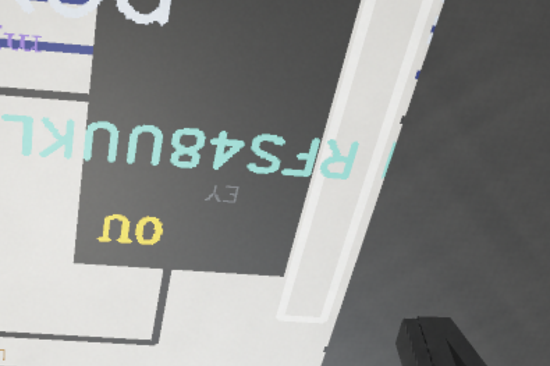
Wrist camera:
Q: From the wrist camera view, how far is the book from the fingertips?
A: 6.6 centimetres.
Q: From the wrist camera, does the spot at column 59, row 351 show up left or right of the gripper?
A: Left.
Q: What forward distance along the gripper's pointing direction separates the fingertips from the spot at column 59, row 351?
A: 6.4 centimetres.
